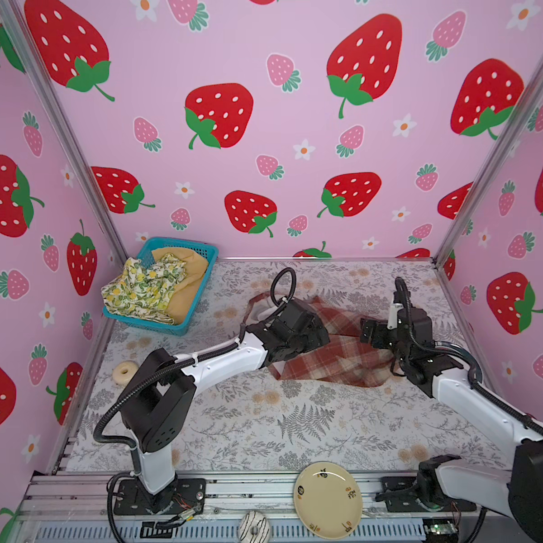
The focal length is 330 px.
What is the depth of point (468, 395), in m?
0.541
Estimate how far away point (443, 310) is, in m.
1.105
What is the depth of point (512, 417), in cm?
47.9
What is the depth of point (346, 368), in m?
0.918
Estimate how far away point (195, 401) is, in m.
0.901
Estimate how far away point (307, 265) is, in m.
1.228
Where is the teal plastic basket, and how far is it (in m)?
(181, 327), 0.941 m
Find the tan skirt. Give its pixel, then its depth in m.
(182, 303), 1.095 m
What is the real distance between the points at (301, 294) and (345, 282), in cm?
17.7
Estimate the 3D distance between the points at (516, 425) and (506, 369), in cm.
57.5
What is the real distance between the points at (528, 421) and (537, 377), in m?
0.484
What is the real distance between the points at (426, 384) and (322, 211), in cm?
67.8
